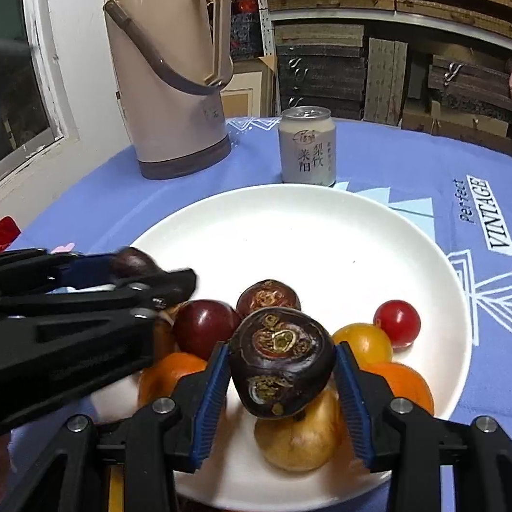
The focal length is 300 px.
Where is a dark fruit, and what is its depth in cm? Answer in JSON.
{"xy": [281, 362], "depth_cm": 10.3}
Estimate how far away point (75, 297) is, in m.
0.084
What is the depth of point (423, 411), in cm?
6.9
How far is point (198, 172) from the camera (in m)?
0.399
